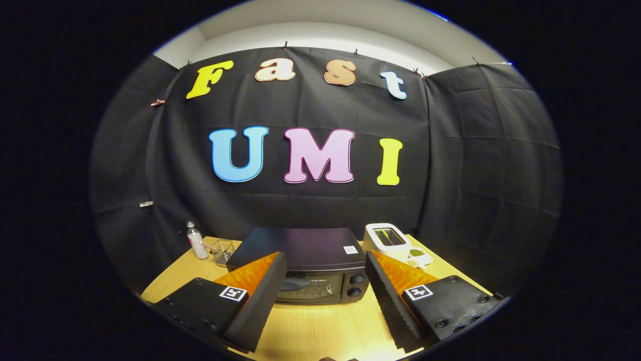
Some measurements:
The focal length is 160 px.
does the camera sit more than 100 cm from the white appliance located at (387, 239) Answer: No.
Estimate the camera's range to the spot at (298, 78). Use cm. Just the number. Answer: 72
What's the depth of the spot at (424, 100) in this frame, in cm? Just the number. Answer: 91
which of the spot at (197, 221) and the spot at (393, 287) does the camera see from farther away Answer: spot at (197, 221)
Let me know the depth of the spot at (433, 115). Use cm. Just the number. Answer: 90
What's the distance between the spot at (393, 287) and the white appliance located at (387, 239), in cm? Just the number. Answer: 46
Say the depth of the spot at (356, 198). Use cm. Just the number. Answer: 88
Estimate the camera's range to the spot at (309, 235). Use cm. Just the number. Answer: 45
